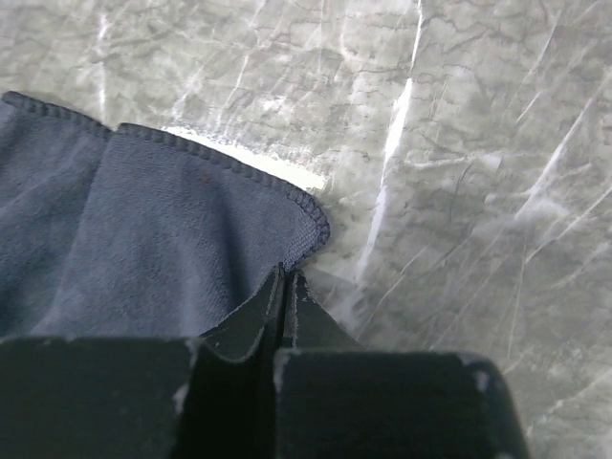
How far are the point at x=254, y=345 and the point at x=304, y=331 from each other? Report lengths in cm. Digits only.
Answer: 1.4
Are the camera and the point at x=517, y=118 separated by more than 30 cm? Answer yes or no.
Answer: No
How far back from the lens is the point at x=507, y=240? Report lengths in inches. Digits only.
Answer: 5.8
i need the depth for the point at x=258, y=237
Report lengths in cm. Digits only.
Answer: 15.5
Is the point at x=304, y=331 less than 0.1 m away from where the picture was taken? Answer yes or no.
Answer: Yes
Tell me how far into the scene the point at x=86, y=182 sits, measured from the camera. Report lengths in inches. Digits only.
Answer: 6.2
